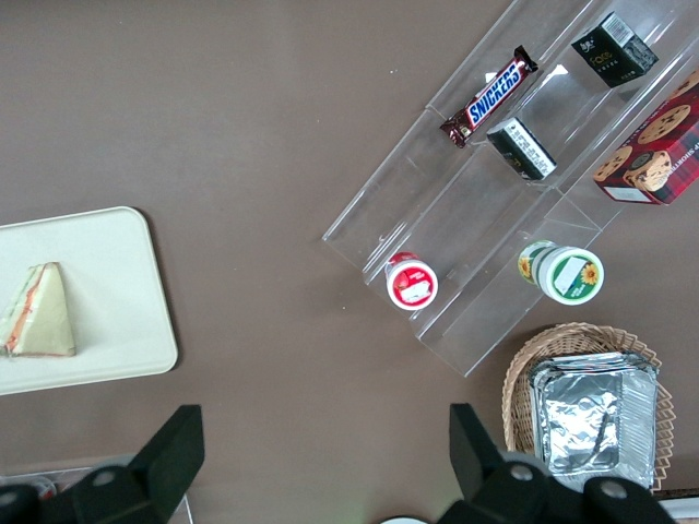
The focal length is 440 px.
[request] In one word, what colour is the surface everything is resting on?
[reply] Brown
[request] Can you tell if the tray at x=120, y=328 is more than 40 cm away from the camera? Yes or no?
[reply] yes
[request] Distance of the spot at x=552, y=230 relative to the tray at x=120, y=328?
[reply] Looks like 63.1 cm.
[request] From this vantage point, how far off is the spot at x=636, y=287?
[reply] The camera is 62.9 cm from the spot at x=636, y=287.
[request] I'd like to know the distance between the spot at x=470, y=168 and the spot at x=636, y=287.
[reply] It comes to 30.0 cm.
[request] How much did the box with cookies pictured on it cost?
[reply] Can't tell from the photo.
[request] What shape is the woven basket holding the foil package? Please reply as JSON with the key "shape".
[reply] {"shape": "round"}
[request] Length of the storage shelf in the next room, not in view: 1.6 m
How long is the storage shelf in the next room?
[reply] 1.6 m
